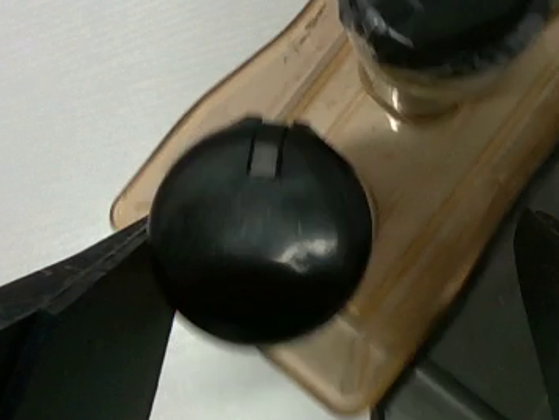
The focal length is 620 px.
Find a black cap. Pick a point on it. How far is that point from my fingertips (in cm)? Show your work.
Where the fingertips would meet: pixel (348, 223), depth ~ 14.9 cm
Black cap: pixel (261, 216), depth ~ 10.7 cm
Ahead = object depth - fingertip depth = 10.7 - 14.9 = -4.2 cm
Right of the fingertips ~ -1.5 cm
Down from the fingertips ~ -0.7 cm
Straight-line distance = sqrt(ahead**2 + right**2 + down**2) = sqrt((-4.2)**2 + (-1.5)**2 + (-0.7)**2) = 4.5 cm
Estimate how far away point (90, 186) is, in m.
0.22
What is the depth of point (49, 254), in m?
0.22
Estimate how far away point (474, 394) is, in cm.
20.2
